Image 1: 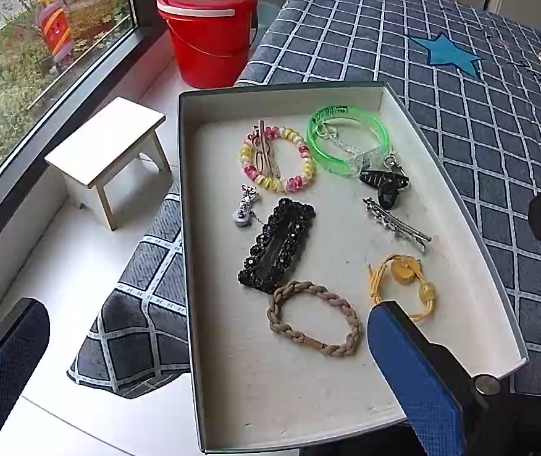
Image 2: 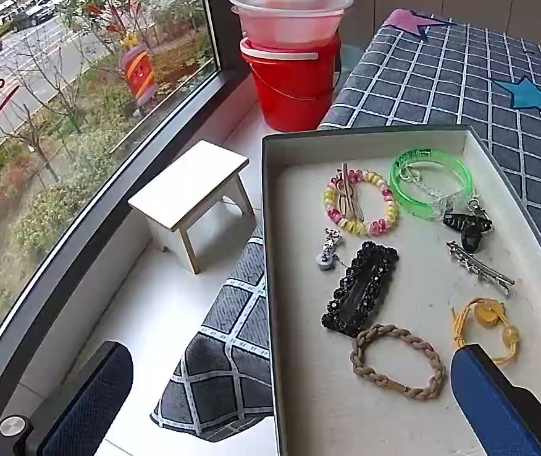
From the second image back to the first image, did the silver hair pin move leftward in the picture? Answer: Yes.
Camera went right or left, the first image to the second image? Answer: Left.
